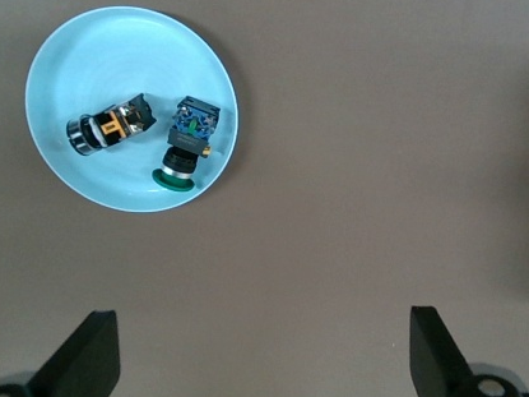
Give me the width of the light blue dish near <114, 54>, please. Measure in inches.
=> 7.3
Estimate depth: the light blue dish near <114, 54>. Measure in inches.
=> 17.0
